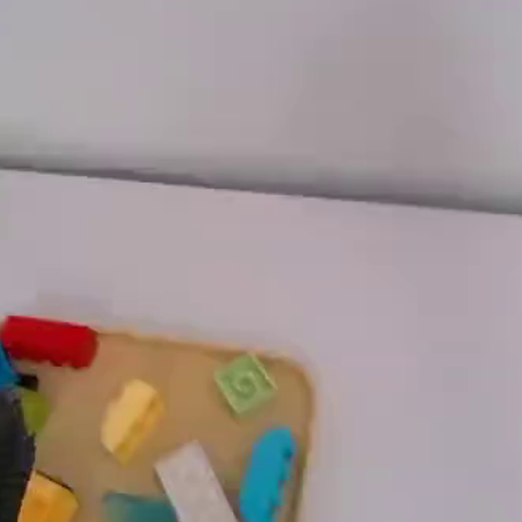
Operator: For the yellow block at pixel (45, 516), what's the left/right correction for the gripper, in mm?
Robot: Around 145mm left.
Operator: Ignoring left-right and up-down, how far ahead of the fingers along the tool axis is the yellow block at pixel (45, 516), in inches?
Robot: 7.2in forward.
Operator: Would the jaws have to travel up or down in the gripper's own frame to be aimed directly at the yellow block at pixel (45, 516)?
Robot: The gripper should go down.
